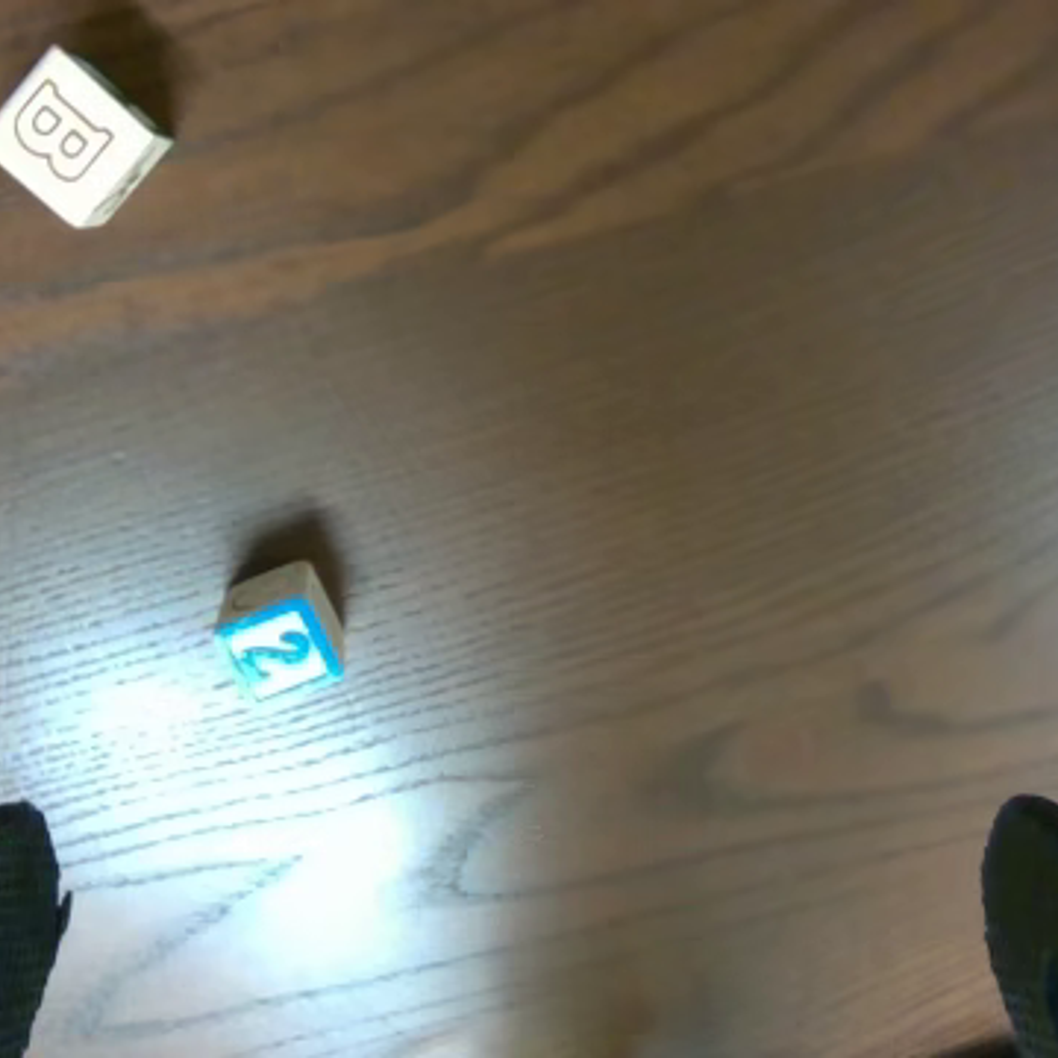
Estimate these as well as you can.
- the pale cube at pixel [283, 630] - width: 33 mm
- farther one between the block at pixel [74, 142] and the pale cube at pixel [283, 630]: the pale cube
